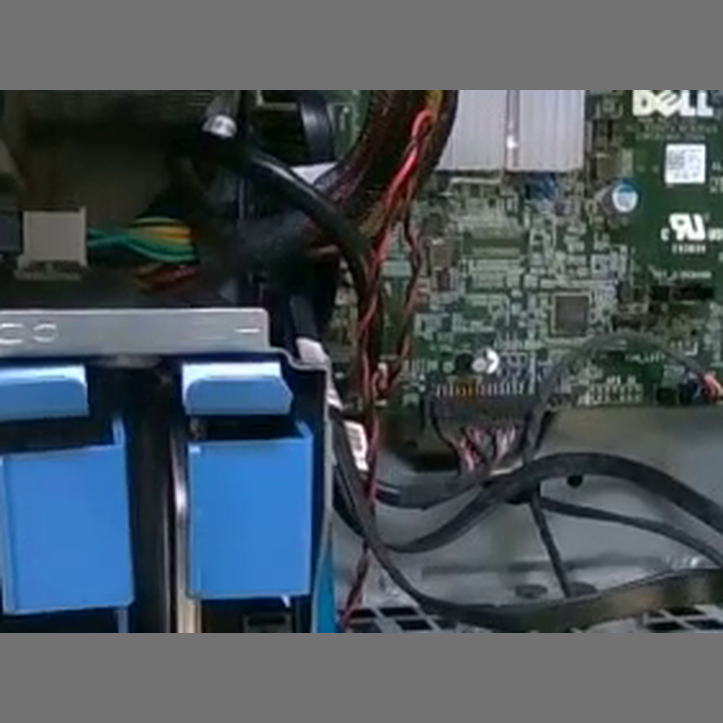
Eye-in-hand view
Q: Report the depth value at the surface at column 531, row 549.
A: Its depth is about 33.9 centimeters.
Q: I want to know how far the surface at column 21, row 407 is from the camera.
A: Depth: 15.0 centimeters.
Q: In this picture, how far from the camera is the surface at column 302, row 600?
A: I'd estimate 17.2 centimeters.
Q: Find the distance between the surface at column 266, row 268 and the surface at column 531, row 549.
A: The distance is about 14.8 centimeters.
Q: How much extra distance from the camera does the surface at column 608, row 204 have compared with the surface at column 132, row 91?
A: 8.6 centimeters.
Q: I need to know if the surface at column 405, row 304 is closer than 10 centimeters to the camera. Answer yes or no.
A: No
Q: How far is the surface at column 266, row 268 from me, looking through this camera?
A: Close to 24.5 centimeters.
